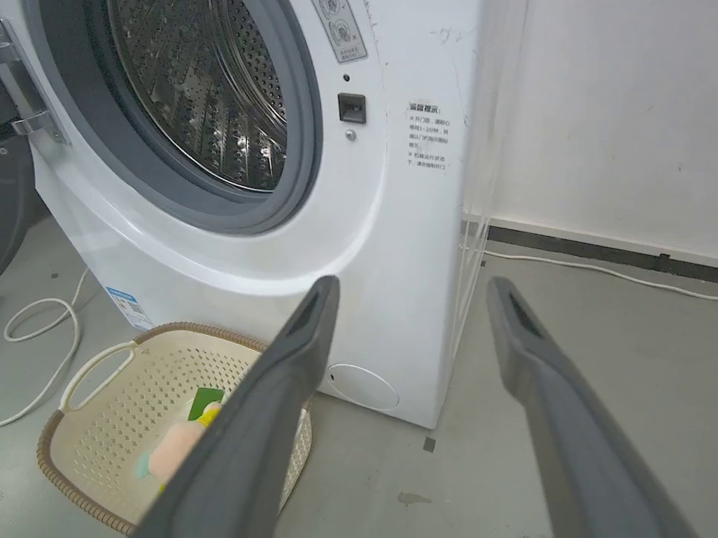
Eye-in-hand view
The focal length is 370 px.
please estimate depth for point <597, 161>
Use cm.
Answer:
67.9 centimetres
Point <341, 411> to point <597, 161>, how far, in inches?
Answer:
26.8 inches
